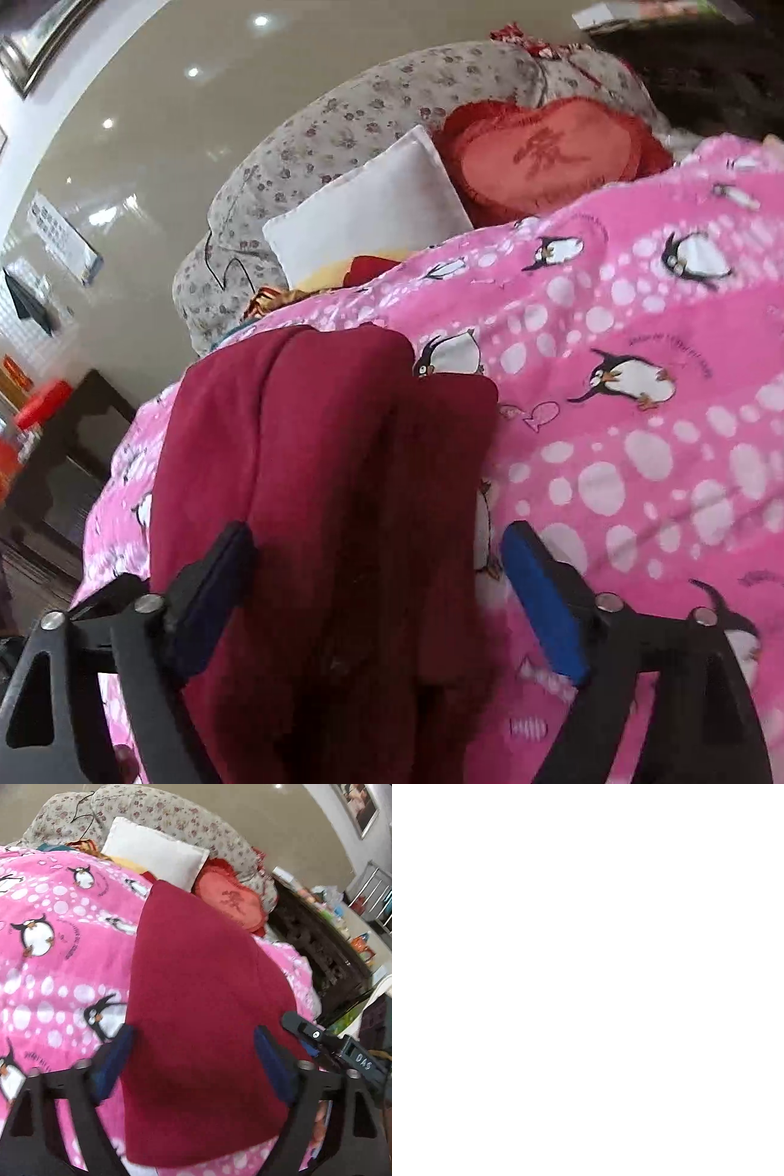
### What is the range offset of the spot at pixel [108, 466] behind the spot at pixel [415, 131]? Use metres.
approximately 1.295 metres

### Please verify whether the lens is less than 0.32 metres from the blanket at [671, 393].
yes

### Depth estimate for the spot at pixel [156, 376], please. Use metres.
approximately 1.452 metres

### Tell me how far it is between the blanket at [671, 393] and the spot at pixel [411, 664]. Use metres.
approximately 0.147 metres

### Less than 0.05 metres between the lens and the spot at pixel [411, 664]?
no

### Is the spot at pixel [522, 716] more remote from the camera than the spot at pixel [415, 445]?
no

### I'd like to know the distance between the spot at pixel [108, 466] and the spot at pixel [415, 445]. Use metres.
approximately 2.589 metres

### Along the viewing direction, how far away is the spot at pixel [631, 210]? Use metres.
approximately 0.213 metres

